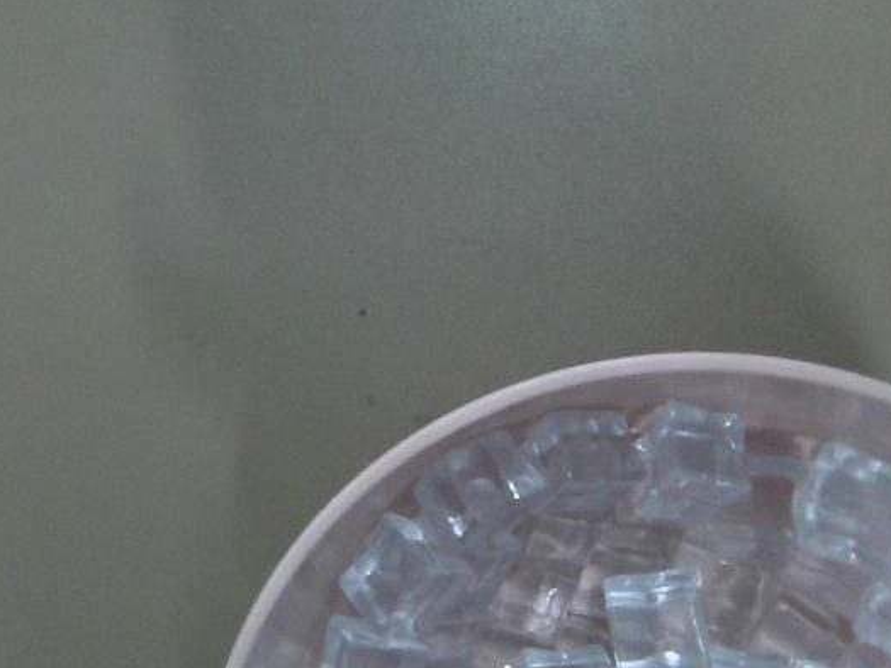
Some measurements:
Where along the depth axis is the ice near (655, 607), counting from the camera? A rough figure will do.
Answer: About 20 centimeters
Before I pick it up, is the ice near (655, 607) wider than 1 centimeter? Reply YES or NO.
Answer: YES
